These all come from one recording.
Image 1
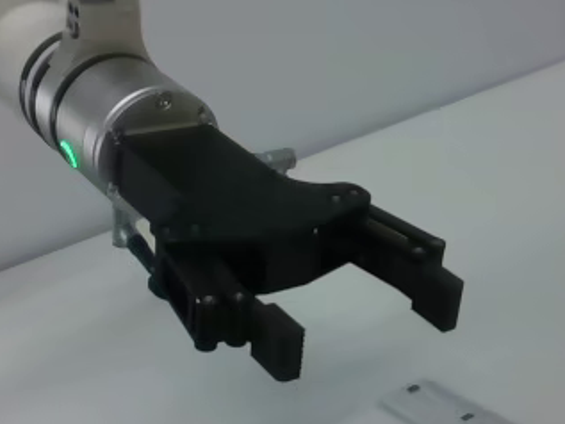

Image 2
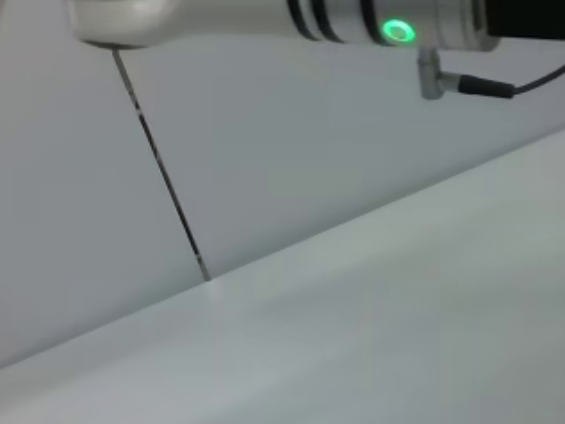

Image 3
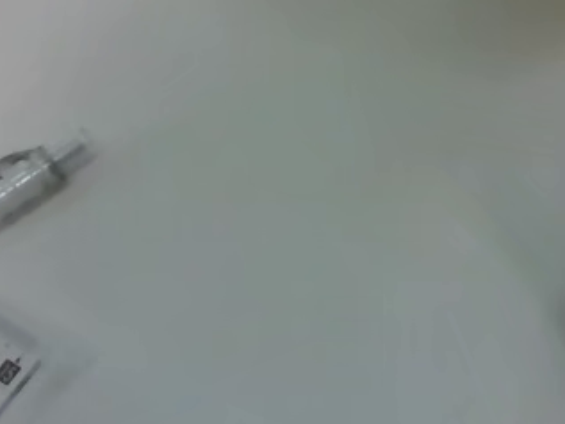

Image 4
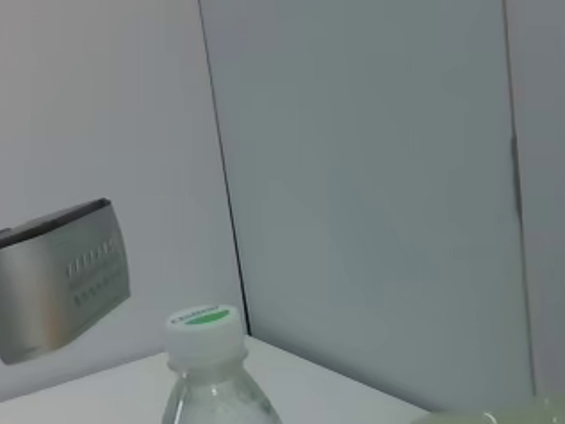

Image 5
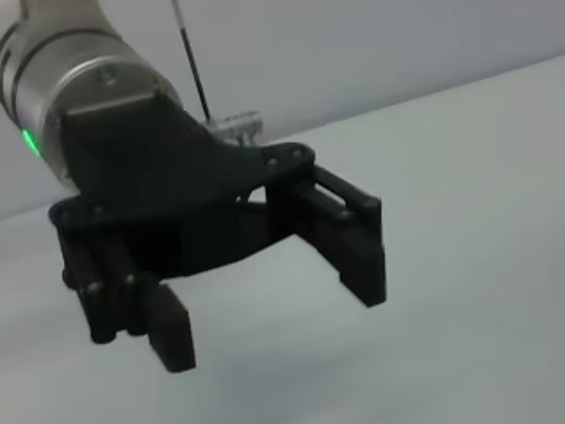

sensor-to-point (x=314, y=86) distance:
87.7 cm
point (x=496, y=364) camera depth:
50.1 cm
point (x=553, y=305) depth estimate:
53.8 cm
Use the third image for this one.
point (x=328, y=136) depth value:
27.5 cm
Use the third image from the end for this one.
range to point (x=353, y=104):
27.8 cm
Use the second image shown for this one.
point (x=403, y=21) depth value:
46.1 cm
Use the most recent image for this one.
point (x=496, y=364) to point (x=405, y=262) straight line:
12.9 cm
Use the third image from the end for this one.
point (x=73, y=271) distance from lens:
27.3 cm
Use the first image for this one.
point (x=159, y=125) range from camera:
43.4 cm
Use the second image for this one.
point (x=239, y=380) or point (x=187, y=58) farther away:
Point (x=187, y=58)
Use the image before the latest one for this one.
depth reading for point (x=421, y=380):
75.9 cm
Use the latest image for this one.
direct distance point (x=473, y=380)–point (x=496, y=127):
33.3 cm
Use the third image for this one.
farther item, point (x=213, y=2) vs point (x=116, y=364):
Point (x=213, y=2)
